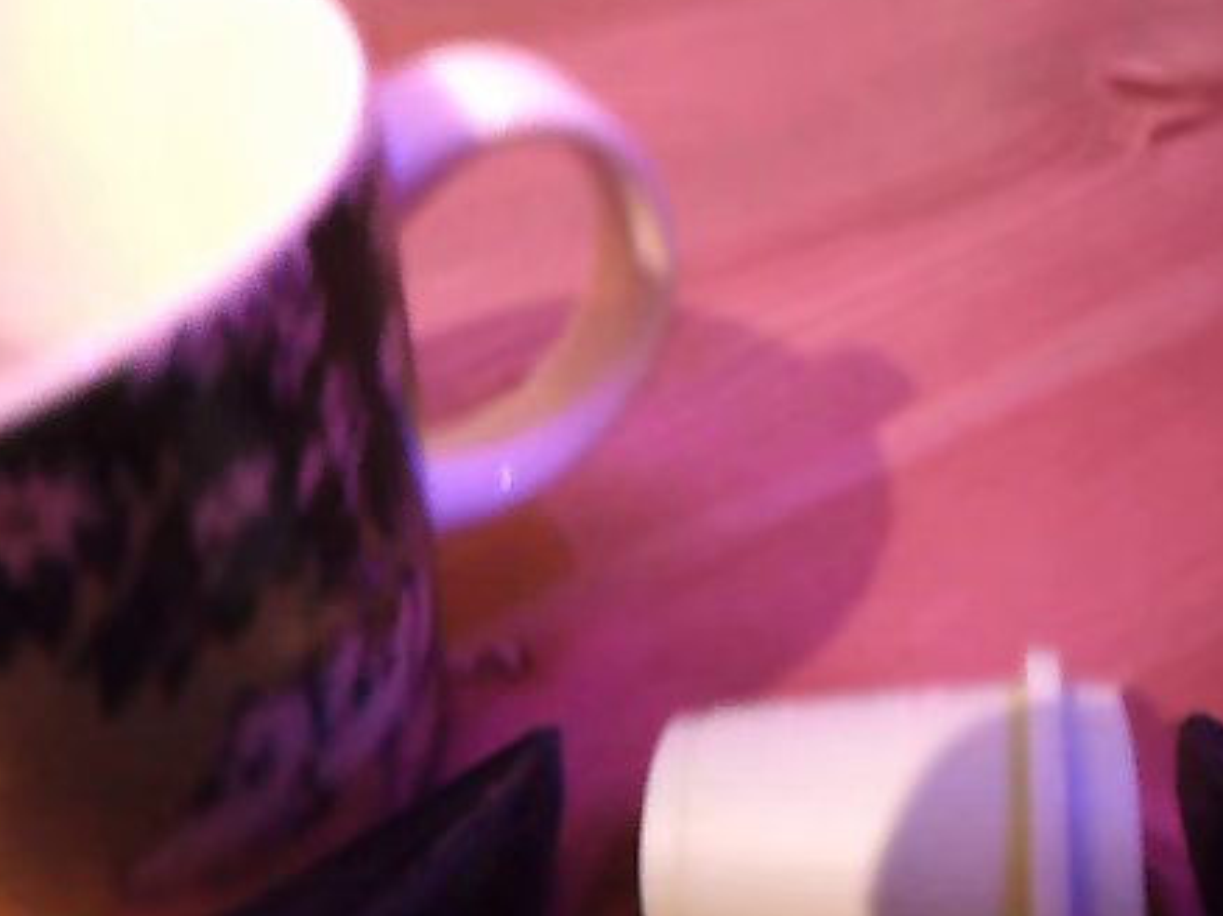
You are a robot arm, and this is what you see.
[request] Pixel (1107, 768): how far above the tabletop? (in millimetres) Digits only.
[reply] 33
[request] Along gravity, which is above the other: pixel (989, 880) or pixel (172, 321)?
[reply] pixel (172, 321)
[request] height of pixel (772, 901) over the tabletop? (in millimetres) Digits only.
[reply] 21
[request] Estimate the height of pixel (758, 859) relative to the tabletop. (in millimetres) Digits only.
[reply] 24
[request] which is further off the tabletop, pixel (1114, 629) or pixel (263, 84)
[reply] pixel (263, 84)
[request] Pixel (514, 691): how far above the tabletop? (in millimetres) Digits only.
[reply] 0
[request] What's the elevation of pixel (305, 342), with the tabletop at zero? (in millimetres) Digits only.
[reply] 72
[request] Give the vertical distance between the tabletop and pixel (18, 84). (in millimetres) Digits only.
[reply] 65
